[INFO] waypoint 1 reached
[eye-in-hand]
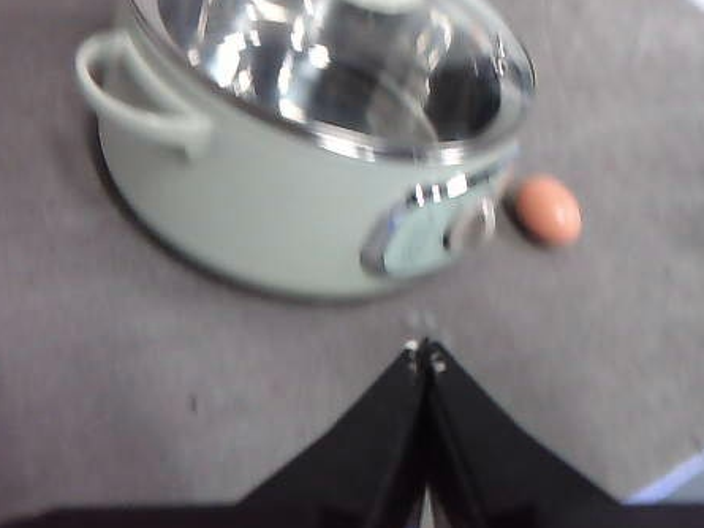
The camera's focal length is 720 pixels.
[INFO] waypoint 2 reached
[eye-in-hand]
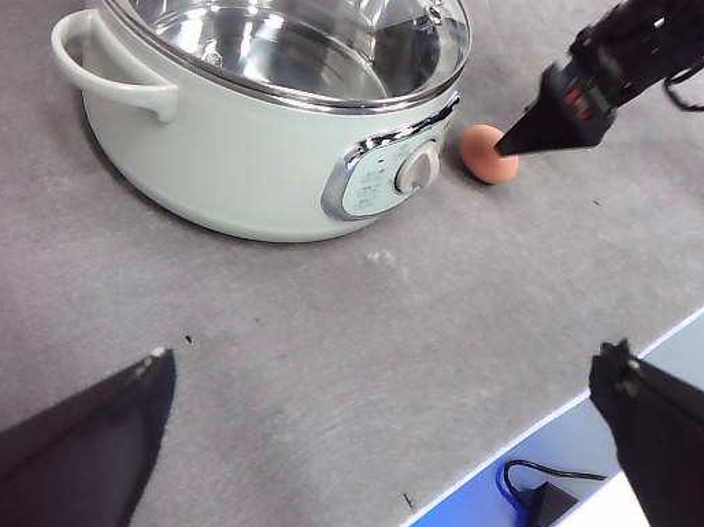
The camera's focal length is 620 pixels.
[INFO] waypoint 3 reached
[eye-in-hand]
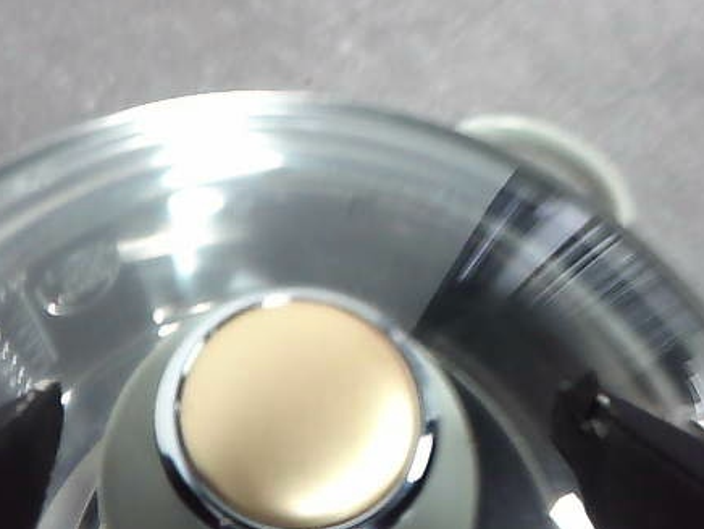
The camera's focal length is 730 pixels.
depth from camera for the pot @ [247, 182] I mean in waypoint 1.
35.5 cm

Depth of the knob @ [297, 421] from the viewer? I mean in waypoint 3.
12.3 cm

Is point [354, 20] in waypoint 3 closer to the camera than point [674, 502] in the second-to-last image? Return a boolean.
false

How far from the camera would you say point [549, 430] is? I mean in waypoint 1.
43.5 cm

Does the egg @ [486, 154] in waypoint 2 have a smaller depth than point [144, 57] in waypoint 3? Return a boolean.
false

